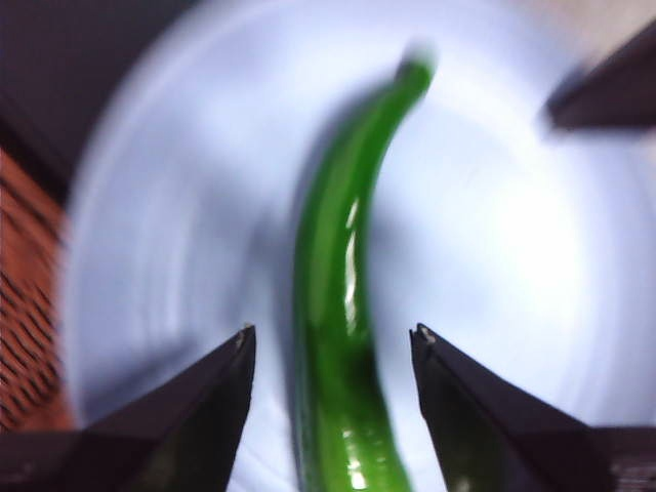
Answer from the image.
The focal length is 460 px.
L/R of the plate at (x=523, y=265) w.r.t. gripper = right
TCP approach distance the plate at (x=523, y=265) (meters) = 0.06
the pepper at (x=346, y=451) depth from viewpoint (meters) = 0.16
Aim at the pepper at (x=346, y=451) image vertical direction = down
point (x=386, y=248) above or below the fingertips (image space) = above
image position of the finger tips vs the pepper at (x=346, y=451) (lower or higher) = higher
